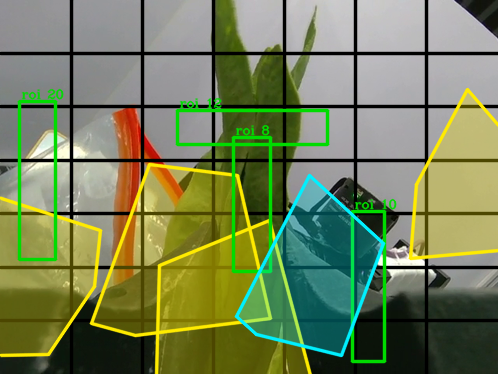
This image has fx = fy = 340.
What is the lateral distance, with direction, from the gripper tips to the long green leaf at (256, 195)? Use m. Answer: 0.004 metres right.
